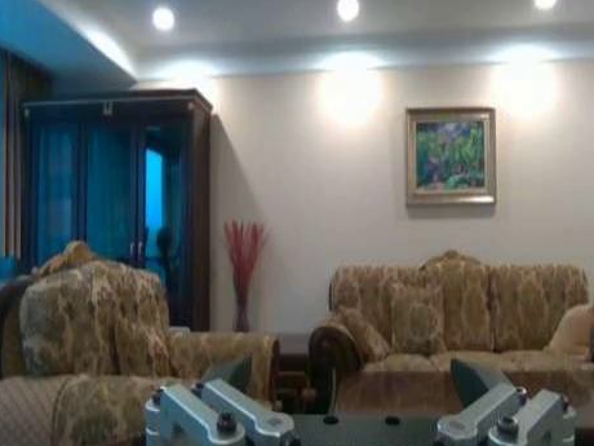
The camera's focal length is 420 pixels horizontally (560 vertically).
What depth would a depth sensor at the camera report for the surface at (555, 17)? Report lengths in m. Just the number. 3.34
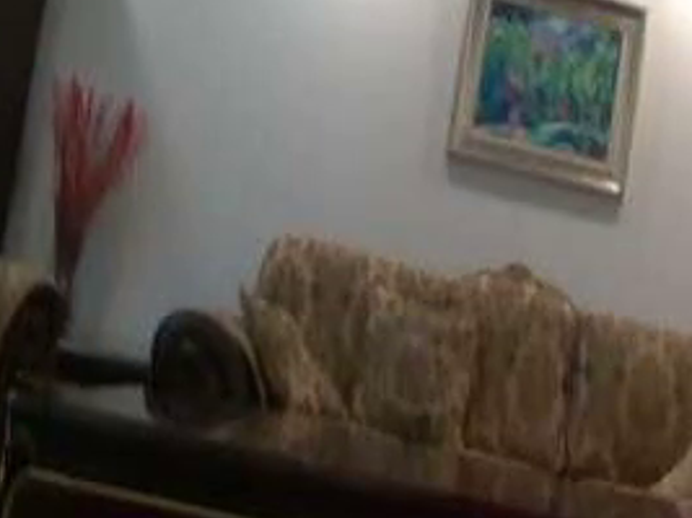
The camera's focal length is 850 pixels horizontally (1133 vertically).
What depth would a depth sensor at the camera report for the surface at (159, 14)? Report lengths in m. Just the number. 3.90
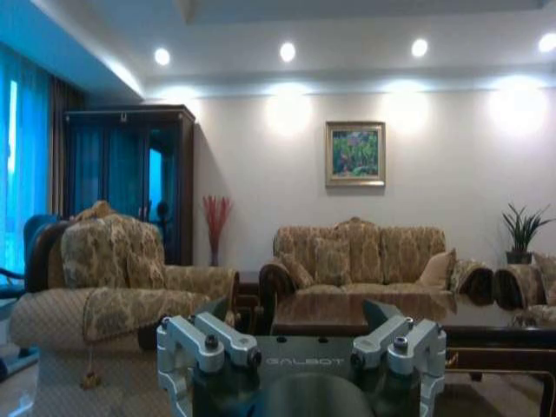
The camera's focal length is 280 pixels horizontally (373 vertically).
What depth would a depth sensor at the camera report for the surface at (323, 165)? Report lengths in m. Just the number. 3.71
